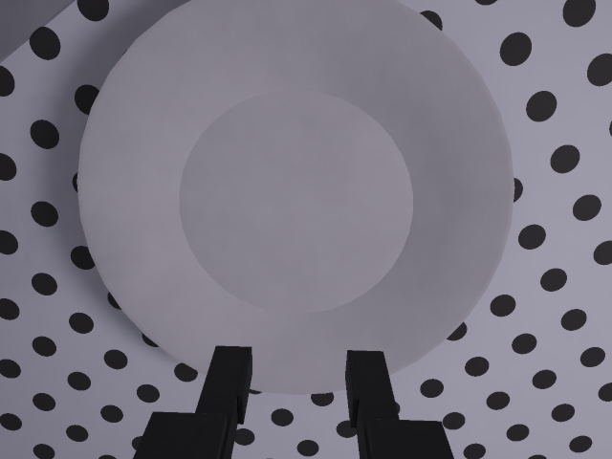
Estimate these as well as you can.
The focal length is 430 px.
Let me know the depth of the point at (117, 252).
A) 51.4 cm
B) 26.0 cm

B

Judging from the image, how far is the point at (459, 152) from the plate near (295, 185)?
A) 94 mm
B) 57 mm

A

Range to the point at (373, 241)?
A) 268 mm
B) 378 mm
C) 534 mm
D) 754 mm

A

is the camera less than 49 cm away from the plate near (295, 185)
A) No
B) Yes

B

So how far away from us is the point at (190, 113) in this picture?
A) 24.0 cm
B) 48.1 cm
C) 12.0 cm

A

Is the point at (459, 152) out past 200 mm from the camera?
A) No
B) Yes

B

